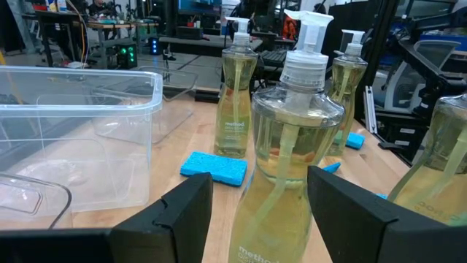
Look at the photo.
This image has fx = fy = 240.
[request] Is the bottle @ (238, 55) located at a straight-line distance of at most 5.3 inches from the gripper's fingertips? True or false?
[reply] false
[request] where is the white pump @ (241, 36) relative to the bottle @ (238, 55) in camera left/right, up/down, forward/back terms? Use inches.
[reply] right 0.1, up 1.2, back 0.1
